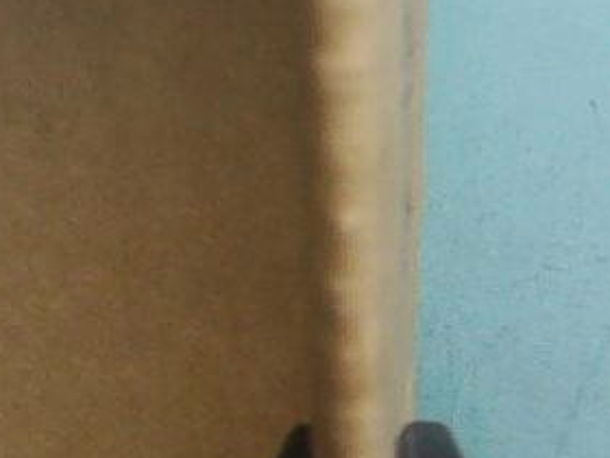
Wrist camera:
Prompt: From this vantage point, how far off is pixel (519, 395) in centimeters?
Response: About 41.1 centimeters from the camera.

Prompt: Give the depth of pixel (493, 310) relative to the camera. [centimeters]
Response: I'd estimate 42.5 centimeters.

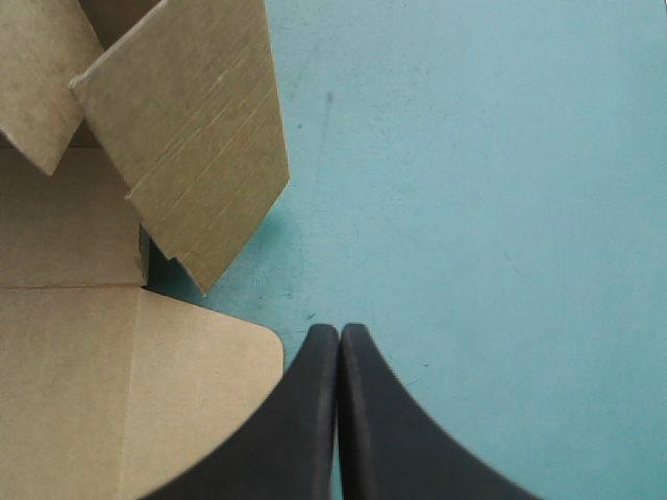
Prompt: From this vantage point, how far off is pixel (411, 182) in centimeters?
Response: About 41.4 centimeters from the camera.

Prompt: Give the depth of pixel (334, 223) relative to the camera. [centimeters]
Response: I'd estimate 39.8 centimeters.

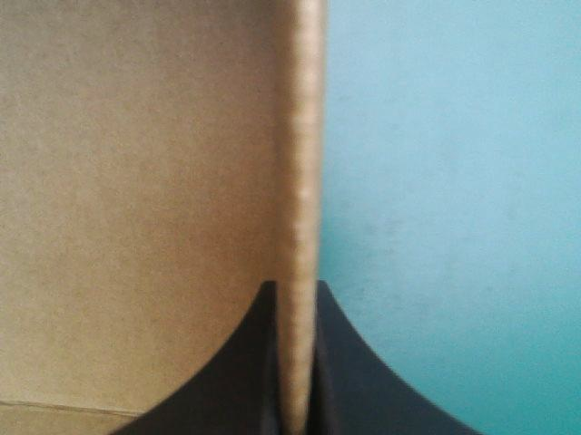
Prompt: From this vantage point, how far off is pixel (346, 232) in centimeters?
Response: About 23.0 centimeters from the camera.

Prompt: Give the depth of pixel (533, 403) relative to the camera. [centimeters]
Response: I'd estimate 23.2 centimeters.

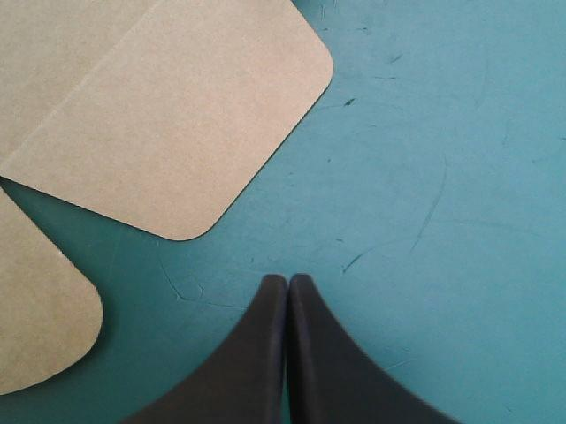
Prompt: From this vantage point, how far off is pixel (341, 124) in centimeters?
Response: About 21.1 centimeters from the camera.

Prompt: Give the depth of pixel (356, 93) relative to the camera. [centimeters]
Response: I'd estimate 21.5 centimeters.

